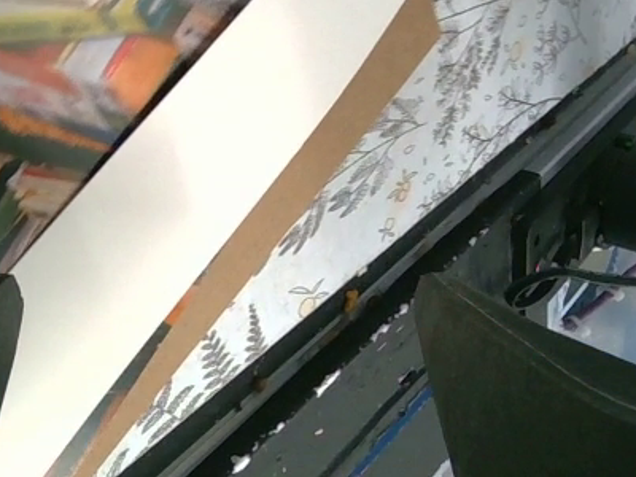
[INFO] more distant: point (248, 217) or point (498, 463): Point (248, 217).
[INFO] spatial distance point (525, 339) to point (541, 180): 287 millimetres.
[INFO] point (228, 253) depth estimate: 213 millimetres.
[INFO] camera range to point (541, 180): 377 millimetres.
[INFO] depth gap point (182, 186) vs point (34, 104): 42 millimetres.
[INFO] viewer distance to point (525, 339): 107 millimetres.
